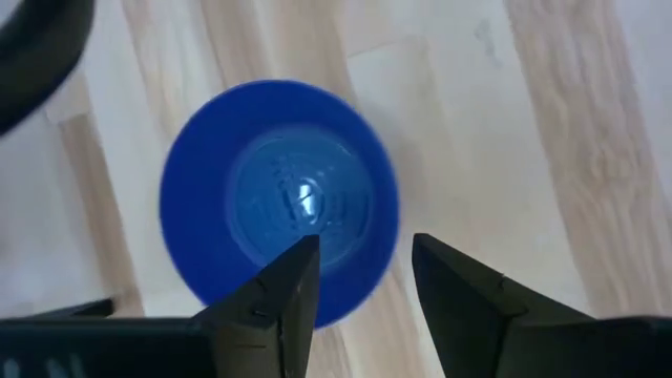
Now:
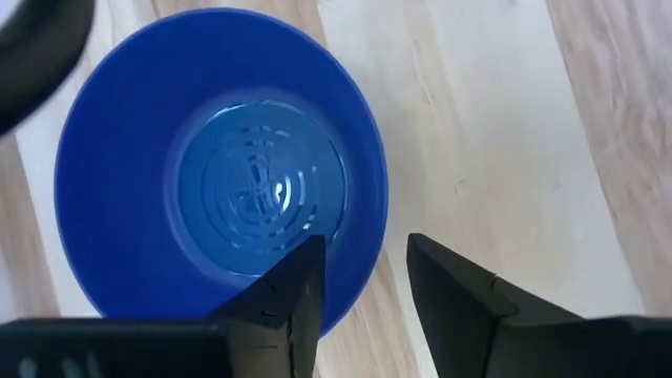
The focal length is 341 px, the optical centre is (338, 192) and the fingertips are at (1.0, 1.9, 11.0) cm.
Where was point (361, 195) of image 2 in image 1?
[379, 206]
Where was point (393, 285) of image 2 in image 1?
[402, 280]
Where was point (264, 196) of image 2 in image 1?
[303, 206]
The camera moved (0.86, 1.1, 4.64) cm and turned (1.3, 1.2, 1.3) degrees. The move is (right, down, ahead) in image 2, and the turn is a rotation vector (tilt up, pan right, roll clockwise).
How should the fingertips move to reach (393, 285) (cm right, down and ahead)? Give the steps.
Match in image 1: (402, 280)
Lens distortion: small
With the camera's turn undone = (402, 280) rotated by (-1.3, -1.2, -1.3) degrees = (397, 287)
Disparity in x = 397 - 393 = 4 px, too small to triangulate
Depth by eye ~ 14.7 cm
Right of the camera = (x - centre x) * depth / focal length = (393 - 338) * 14.7 / 341 = 2.4 cm
Down from the camera = (y - centre y) * depth / focal length = (285 - 192) * 14.7 / 341 = 4.0 cm
From the fingertips = (right, down, depth) - fingertips = (2.4, 4.0, 14.7) - (1.0, 1.9, 11.0) = (1.4, 2.1, 3.7) cm
Between the fingers? no
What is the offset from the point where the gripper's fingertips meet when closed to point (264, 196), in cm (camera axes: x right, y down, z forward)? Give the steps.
Match in image 1: (303, 206)
Lens distortion: small
With the camera's turn undone = (303, 206) rotated by (-1.3, -1.2, -1.3) degrees = (296, 215)
Disparity in x = 296 - 264 = 32 px
Pixels from centre = 296 - 338 = -42 px
Depth = (focal length * move right - pixels from centre * move ahead) / disparity = (341 * 0.86 - (-42) * 4.64) / 32 = (293.26 - (-194.88)) / 32 = 488.14 / 32 = 15.3 cm
Right of the camera = (x - centre x) * depth / focal length = (264 - 338) * 15.3 / 341 = -3.3 cm
Down from the camera = (y - centre y) * depth / focal length = (196 - 192) * 15.3 / 341 = 0.2 cm
From the fingertips = (right, down, depth) - fingertips = (-3.3, 0.2, 15.3) - (1.0, 1.9, 11.0) = (-4.3, -1.7, 4.3) cm
Between the fingers? no
